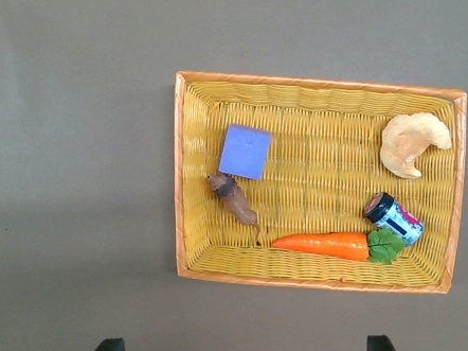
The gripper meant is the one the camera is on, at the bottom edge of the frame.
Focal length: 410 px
(1) Does the hand's line of travel pass the block at a distance of 0.044 meters or less? Yes or no?
Solution: No
(2) Along the approach axis only, how far from the fingertips to the block? Tell me briefly.
Solution: That'd be 0.402 meters.
